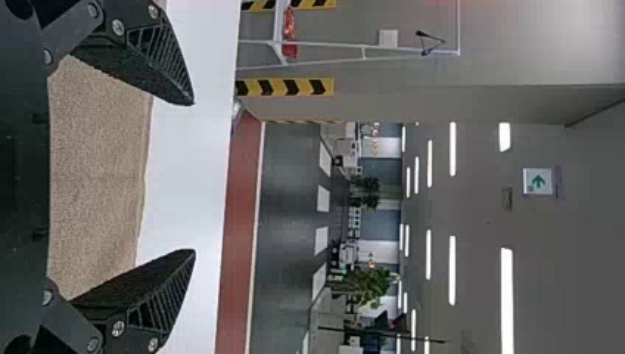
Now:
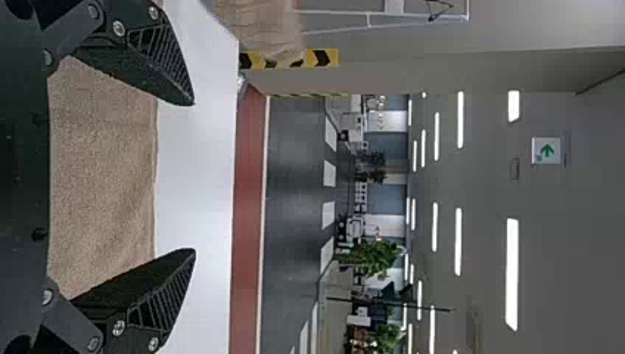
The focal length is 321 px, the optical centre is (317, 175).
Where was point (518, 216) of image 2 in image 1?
[511, 245]
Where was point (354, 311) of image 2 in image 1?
[346, 341]
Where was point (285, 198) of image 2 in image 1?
[278, 222]
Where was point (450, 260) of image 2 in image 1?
[444, 288]
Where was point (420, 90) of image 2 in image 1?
[414, 120]
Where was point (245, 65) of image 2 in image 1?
[242, 92]
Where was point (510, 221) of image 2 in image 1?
[504, 251]
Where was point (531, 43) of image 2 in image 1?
[520, 78]
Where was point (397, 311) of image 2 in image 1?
[390, 342]
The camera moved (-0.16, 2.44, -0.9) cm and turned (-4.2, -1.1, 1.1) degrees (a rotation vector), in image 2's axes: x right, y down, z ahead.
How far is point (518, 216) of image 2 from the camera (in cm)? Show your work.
Same point in image 1: (511, 245)
Lens distortion: small
Without the rotation = (511, 245) rotated by (4.2, 1.1, -1.1) degrees = (518, 218)
Shift in y = 218 − 216 = 2 px, too small to triangulate
Depth ≈ 359.7 cm
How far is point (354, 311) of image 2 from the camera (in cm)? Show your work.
Same point in image 1: (346, 341)
Lens distortion: small
Without the rotation = (346, 341) rotated by (4.2, 1.1, -1.1) degrees = (354, 312)
Shift in y = 312 − 311 = 1 px, too small to triangulate
Depth ≈ 1133.3 cm
